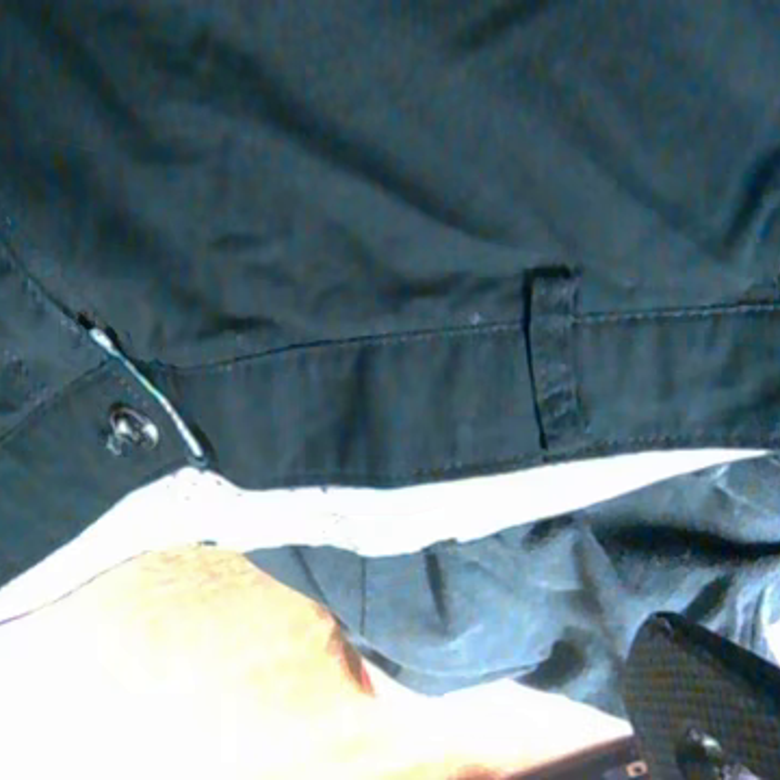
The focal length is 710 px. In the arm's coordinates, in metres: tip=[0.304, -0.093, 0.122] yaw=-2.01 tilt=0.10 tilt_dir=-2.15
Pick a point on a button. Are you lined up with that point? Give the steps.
Button: at (135, 434)
Going straight down, the gripper lands at: (259, 328)
Offset right in the picture ≈ -0.037 m
Offset up in the picture ≈ -0.032 m
Picture right, in the arm's axes = (cos(yaw), sin(yaw)) = (cos(-2.01), sin(-2.01)) = (-0.425, -0.905)
Picture up, in the arm's axes = (-sin(yaw), cos(yaw)) = (0.905, -0.425)
Move = offset right × picture right + offset up × picture up = -0.037 × (-0.425, -0.905) + (-0.032) × (0.905, -0.425) = (-0.013, 0.047) m
New position = tip + move = (0.304, -0.093) + (-0.013, 0.047) = (0.291, -0.046) m
Length of the move = √((-0.013)² + 0.047²) = 0.049 m
Lined up (within 0.02 m)? 0.049 ≥ 0.02, so no
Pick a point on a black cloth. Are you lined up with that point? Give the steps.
Black cloth: at (466, 237)
Going straight down, the gripper lands at: (259, 328)
Offset right in the picture ≈ 0.058 m
Offset up in the picture ≈ 0.026 m
Picture right, in the arm's axes = (cos(yaw), sin(yaw)) = (cos(-2.01), sin(-2.01)) = (-0.425, -0.905)
Picture up, in the arm's axes = (-sin(yaw), cos(yaw)) = (0.905, -0.425)
Move = offset right × picture right + offset up × picture up = 0.058 × (-0.425, -0.905) + 0.026 × (0.905, -0.425) = (-0.001, -0.064) m
New position = tip + move = (0.304, -0.093) + (-0.001, -0.064) = (0.303, -0.157) m
Length of the move = √((-0.001)² + (-0.064)²) = 0.064 m
Lined up (within 0.02 m)? 0.064 ≥ 0.02, so no
